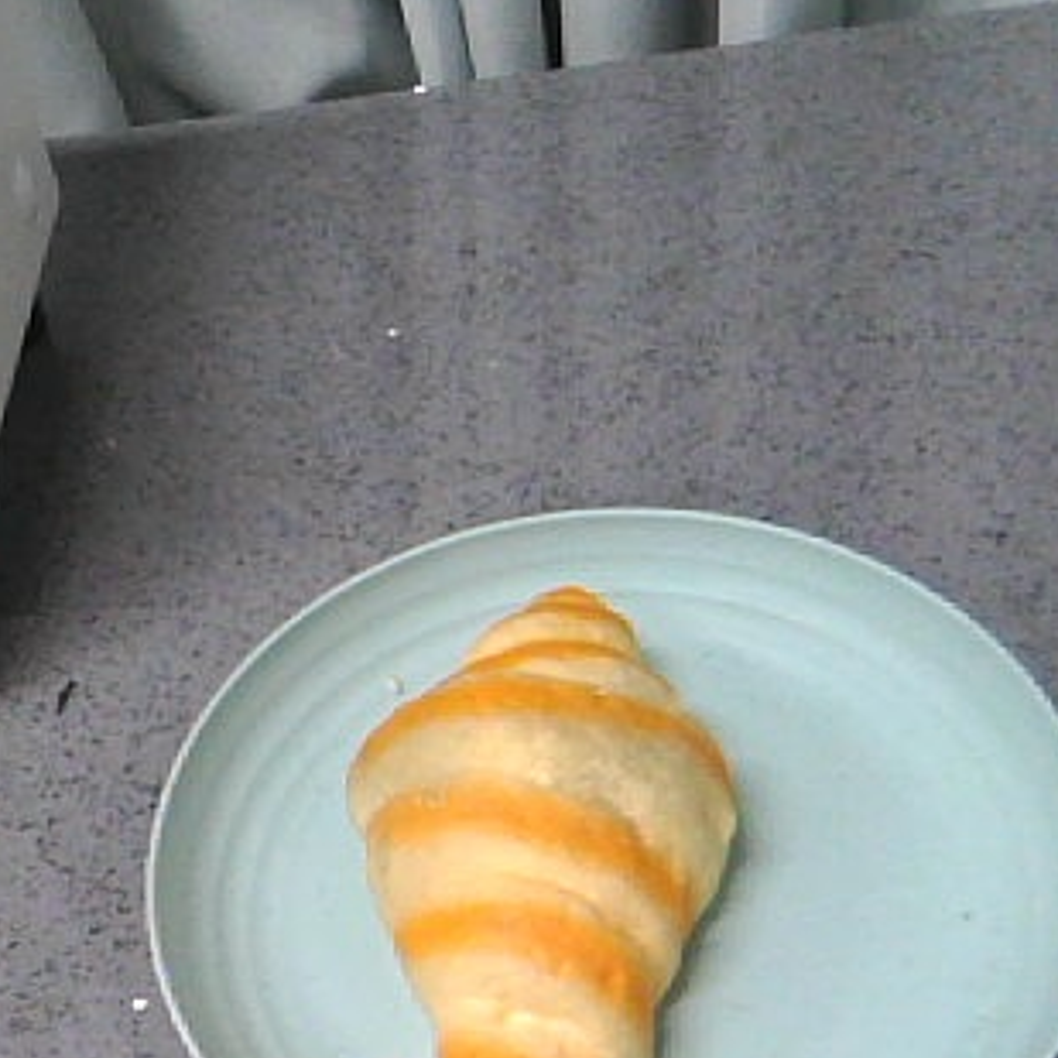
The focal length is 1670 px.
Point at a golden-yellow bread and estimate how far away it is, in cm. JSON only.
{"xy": [539, 802], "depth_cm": 33.7}
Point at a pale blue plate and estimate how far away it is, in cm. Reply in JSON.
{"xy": [891, 970], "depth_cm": 35.0}
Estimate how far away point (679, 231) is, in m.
0.540
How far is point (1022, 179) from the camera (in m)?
0.527
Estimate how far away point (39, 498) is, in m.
0.503
